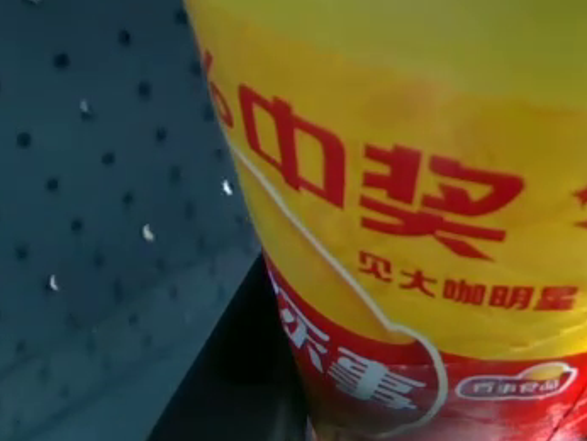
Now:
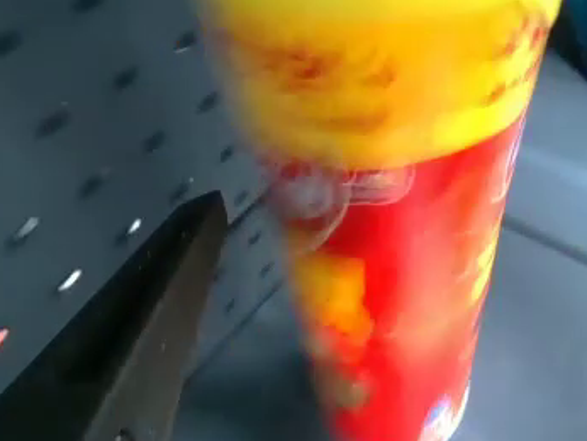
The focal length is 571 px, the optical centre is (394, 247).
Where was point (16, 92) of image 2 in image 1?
[197, 94]
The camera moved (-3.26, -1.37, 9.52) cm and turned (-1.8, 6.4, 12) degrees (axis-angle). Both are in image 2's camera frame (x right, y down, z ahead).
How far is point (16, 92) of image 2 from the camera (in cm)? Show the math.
Match in image 1: (197, 94)
Lens distortion: small
Corrected for the turn = (197, 94) rotated by (1.8, -6.4, -12) degrees = (89, 121)
Parallax in x = 89 - 16 = 73 px
Pixels from centre = 89 - 394 = -305 px
Depth = (focal length * move right - pixels from centre * move ahead) / parallax = (571 * (-3.26) - (-305) * 9.52) / 73 = (-1861.46 - (-2903.6)) / 73 = 1042.14 / 73 = 14.3 cm
